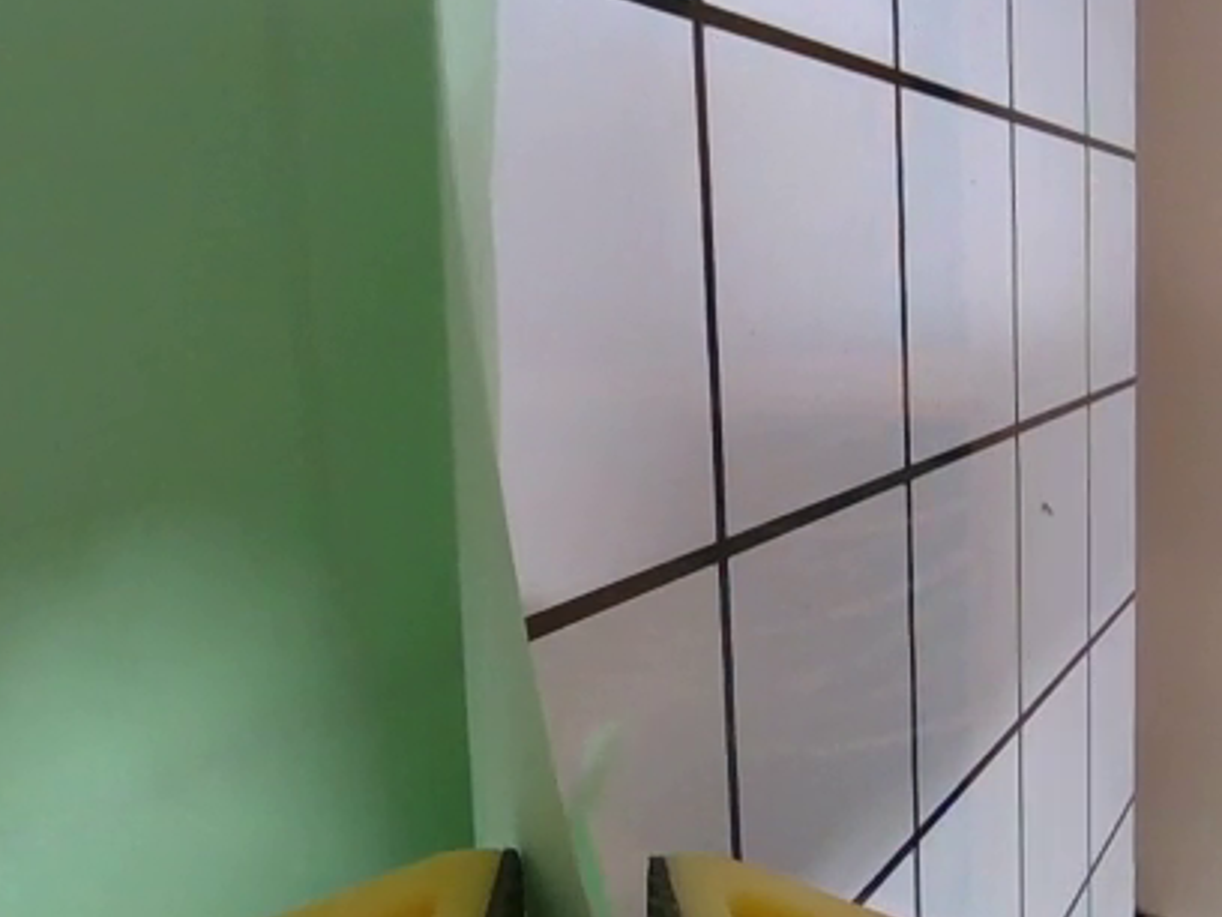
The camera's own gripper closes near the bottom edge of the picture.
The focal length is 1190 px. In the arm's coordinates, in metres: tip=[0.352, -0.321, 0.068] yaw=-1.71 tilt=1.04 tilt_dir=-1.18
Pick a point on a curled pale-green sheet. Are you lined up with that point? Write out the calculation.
Curled pale-green sheet: pixel (79, 603)
Going straight down, the gripper lands at: (140, 792)
Gap right in the picture: about -0.008 m
Gap up in the picture: about 0.021 m
Picture right, in the arm's axes = (cos(yaw), sin(yaw)) = (cos(-1.71), sin(-1.71)) = (-0.139, -0.990)
Picture up, in the arm's axes = (-sin(yaw), cos(yaw)) = (0.990, -0.139)
Move = gap right * picture right + gap up * picture up = -0.008 * (-0.139, -0.990) + 0.021 * (0.990, -0.139) = (0.022, 0.005) m
Goal = tip + move = (0.352, -0.321) + (0.022, 0.005) = (0.374, -0.316) m
Length of the move = sqrt(0.022^2 + 0.005^2) = 0.023 m
Lined up (within 0.02 m)? 0.023 >= 0.02, so no
